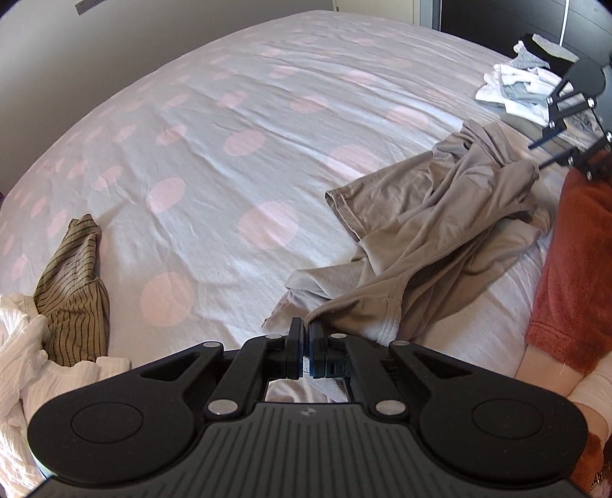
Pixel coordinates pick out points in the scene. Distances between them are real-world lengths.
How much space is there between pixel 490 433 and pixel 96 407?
0.09m

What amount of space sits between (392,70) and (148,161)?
1.730ft

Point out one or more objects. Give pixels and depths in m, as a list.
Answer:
- taupe garment (432, 230): 0.231 m
- olive striped garment (72, 291): 0.288 m
- bed sheet (230, 153): 0.402 m

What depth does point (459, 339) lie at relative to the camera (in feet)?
0.76

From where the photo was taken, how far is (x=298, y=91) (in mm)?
485

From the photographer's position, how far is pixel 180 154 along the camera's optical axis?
0.43 m

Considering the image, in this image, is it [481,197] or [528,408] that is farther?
[481,197]

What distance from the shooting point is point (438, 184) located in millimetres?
304

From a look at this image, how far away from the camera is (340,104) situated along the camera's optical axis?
17.34 inches

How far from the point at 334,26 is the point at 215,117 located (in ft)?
2.24

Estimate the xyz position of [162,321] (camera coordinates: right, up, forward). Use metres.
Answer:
(-0.158, -0.072, 0.274)

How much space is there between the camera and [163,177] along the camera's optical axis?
0.40m

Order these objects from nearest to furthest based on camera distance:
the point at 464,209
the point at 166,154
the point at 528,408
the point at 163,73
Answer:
the point at 528,408 → the point at 464,209 → the point at 166,154 → the point at 163,73

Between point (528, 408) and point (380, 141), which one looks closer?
point (528, 408)

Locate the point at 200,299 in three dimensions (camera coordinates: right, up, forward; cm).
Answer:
(-11.3, -4.7, 28.2)

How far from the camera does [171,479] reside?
33mm

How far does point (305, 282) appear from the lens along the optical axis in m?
0.23

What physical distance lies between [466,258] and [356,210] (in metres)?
0.13
